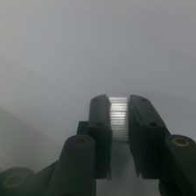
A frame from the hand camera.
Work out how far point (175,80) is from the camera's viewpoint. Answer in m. 0.115 metres
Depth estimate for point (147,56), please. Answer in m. 0.120 metres
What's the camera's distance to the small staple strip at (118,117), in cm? 9.1 centimetres
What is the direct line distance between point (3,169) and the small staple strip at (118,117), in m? 0.074 metres
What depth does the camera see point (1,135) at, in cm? 11.6 centimetres
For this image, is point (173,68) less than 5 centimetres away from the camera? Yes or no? no
